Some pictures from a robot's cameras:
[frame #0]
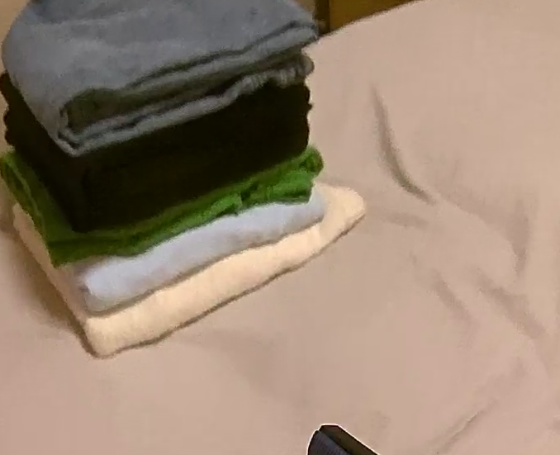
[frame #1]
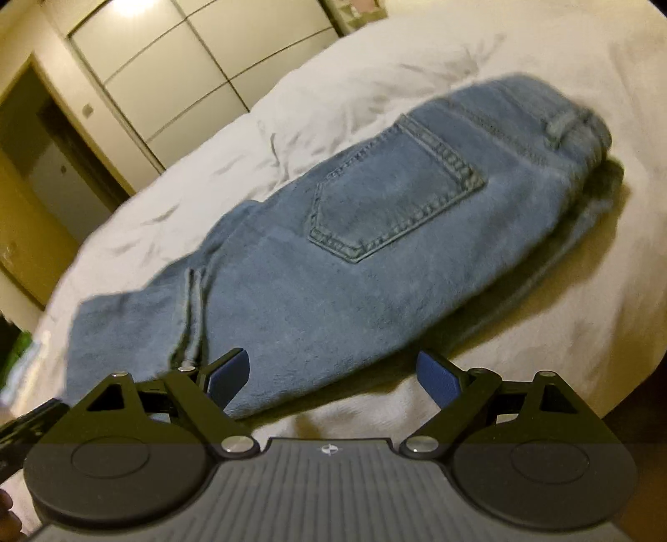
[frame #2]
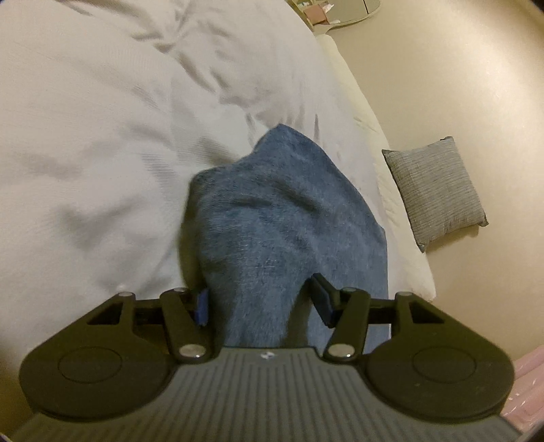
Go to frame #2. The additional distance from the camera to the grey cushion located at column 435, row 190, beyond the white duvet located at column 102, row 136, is 30.8 in.
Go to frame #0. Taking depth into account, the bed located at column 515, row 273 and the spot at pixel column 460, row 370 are 5.3 in apart.
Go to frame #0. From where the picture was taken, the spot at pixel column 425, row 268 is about 24.7 in away.
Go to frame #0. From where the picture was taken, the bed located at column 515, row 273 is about 24.3 in away.
